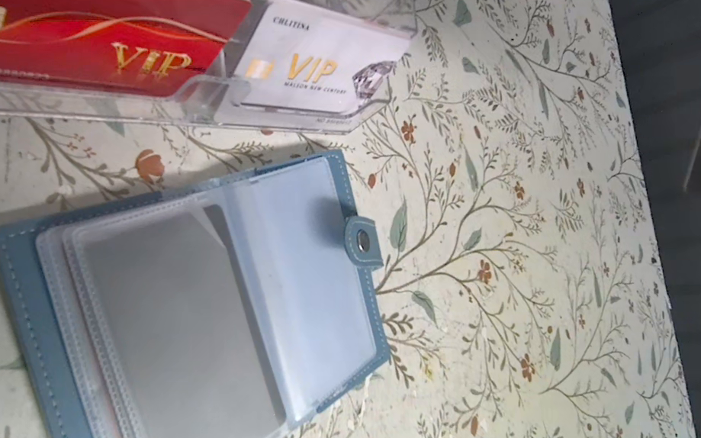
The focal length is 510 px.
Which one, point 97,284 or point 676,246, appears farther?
point 676,246

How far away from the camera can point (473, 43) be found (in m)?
0.41

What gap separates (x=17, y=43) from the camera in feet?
0.48

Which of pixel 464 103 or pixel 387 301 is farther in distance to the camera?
pixel 464 103

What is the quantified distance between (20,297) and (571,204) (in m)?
0.46

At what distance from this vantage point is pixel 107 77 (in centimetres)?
17.6

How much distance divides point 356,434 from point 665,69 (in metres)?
0.67

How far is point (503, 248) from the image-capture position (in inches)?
15.01

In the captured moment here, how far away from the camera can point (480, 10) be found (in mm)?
425

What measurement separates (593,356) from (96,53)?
0.45 meters

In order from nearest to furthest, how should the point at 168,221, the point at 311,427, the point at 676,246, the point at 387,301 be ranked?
the point at 168,221 < the point at 311,427 < the point at 387,301 < the point at 676,246

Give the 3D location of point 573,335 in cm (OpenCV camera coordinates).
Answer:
(18.2, 9.0, 44.0)

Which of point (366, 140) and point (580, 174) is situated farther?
point (580, 174)

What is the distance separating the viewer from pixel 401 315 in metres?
0.29

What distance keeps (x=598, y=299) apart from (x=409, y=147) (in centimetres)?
28.1

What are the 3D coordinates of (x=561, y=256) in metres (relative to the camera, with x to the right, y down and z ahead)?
(0.177, 0.030, 0.452)

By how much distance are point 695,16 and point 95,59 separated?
29.82 inches

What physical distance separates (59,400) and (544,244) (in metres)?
0.38

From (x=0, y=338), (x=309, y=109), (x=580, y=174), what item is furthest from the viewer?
(x=580, y=174)

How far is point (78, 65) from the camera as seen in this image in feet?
0.54

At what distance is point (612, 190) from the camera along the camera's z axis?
576mm

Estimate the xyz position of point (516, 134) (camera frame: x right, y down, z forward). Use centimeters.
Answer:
(13.2, -6.3, 43.0)

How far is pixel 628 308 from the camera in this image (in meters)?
0.55
